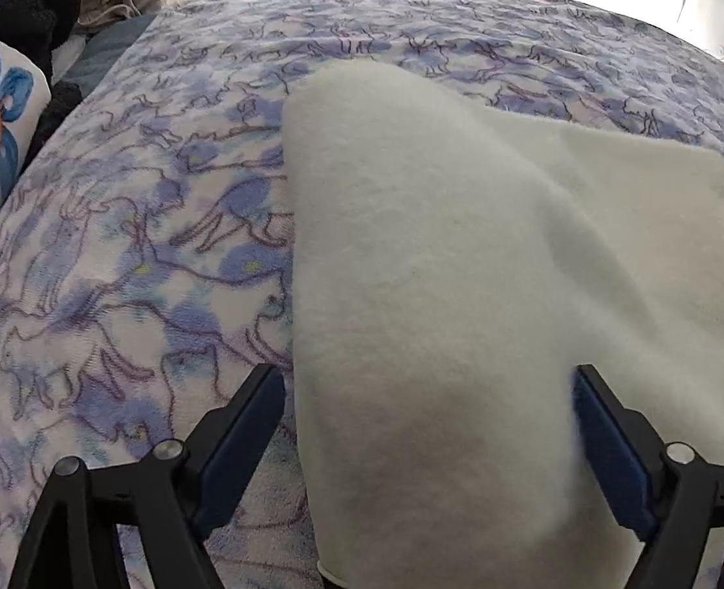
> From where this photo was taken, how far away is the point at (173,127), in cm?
35.4 cm.
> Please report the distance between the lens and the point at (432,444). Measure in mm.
96 mm.
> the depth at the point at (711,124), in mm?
390 mm.
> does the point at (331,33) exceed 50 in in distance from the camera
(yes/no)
No.
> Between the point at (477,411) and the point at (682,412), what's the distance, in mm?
96 mm.
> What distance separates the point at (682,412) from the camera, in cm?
11.3 cm.
